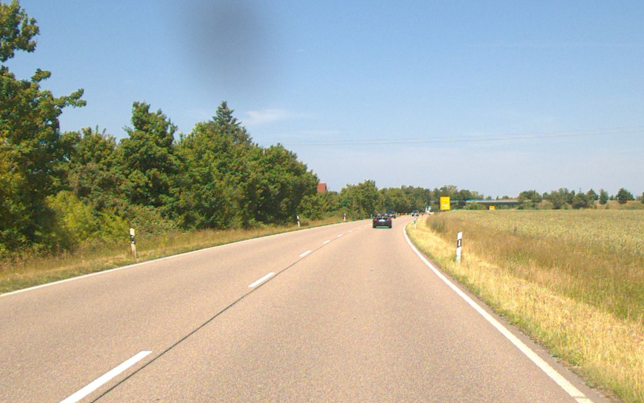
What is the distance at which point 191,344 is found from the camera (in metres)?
10.0

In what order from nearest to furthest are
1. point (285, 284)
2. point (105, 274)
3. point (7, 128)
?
1. point (285, 284)
2. point (105, 274)
3. point (7, 128)

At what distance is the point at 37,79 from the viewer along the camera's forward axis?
28.7 metres

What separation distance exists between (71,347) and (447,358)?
4163 millimetres

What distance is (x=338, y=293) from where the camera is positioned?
16.3 metres

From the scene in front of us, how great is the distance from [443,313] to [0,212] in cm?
1715

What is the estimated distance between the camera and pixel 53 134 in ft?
86.0

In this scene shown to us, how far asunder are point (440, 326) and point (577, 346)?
2.50 m

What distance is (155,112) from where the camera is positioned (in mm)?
49150

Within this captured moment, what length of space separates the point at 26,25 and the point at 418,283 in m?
17.2

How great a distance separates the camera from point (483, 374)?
26.6 feet

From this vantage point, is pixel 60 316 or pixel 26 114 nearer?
pixel 60 316

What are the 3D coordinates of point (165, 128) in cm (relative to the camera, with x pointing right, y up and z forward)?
(-848, 379, 4762)

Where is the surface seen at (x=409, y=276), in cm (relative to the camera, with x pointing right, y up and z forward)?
(205, -167, 2008)

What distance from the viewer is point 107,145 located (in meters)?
53.6

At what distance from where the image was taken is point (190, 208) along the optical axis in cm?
4826

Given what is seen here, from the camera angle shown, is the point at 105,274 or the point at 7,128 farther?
the point at 7,128

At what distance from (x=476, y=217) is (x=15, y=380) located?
69992mm

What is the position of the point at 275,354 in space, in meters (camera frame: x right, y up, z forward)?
(-0.49, -1.55, 9.21)

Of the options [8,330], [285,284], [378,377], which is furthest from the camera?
[285,284]

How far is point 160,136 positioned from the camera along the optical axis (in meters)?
47.7

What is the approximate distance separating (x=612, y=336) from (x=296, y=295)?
6.35 m
